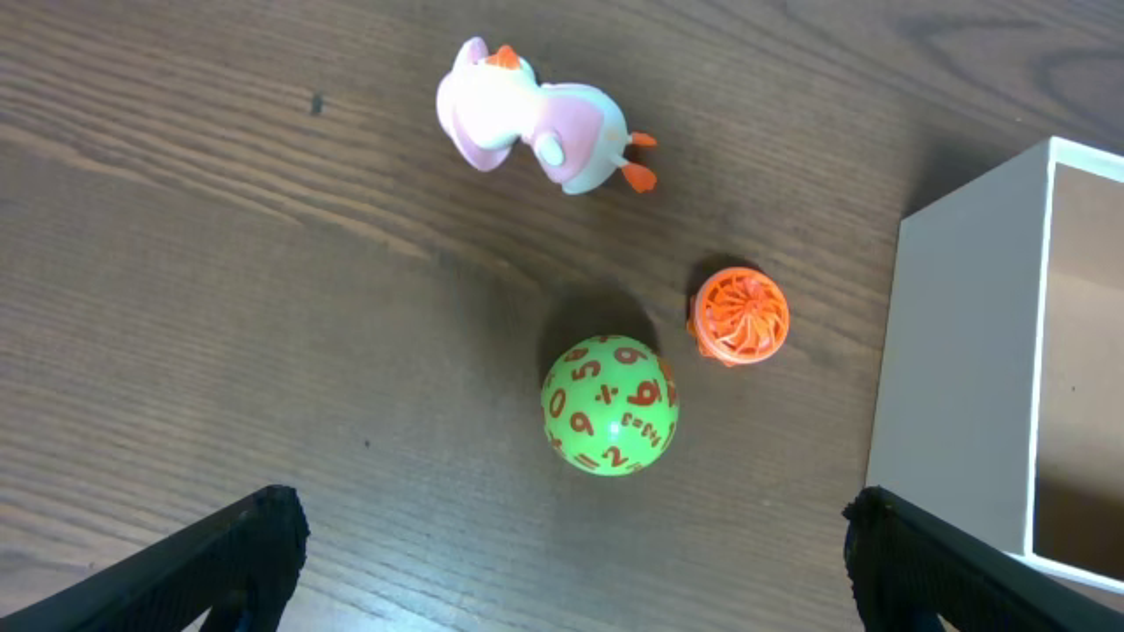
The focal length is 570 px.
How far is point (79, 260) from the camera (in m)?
0.295
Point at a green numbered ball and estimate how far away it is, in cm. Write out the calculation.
Location: (610, 402)
Edges: (609, 336), (609, 474)
Span in the image = 474 - 336 = 138 px
Actual span ≈ 6.2 cm
Depth = focal length · actual span / span in the image = 570 · 6.2 / 138 = 25.6 cm
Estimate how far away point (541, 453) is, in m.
0.300
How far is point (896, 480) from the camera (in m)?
0.296
